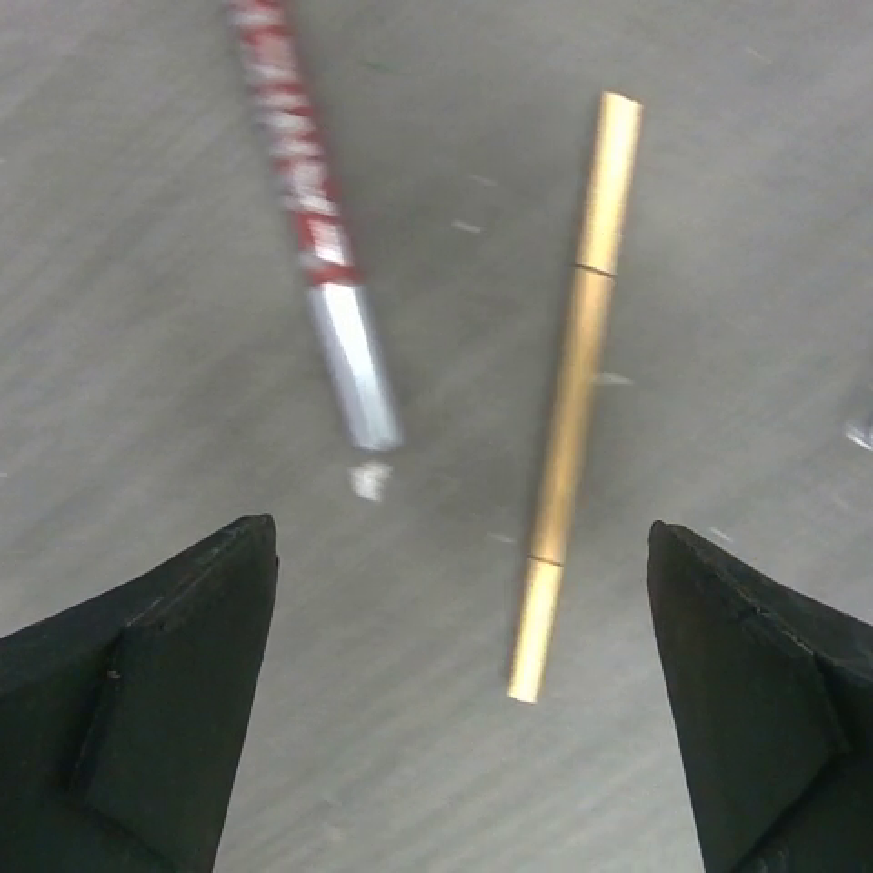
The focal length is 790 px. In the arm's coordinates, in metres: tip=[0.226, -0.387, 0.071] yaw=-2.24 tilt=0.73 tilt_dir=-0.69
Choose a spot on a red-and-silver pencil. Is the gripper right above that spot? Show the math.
Red-and-silver pencil: at (277, 86)
Going straight down, the gripper lands at: (459, 480)
Gap right in the image: about -0.040 m
Gap up in the image: about 0.093 m
Image right, in the arm's axes = (cos(yaw), sin(yaw)) = (cos(-2.24), sin(-2.24)) = (-0.620, -0.784)
Image up, in the arm's axes = (-sin(yaw), cos(yaw)) = (0.784, -0.620)
Move = gap right * image right + gap up * image up = -0.040 * (-0.620, -0.784) + 0.093 * (0.784, -0.620) = (0.098, -0.026) m
Goal = tip + move = (0.226, -0.387) + (0.098, -0.026) = (0.324, -0.413) m
Length of the move = sqrt(0.098^2 + (-0.026)^2) = 0.101 m
Lined up (within 0.02 m)? 0.101 >= 0.02, so no
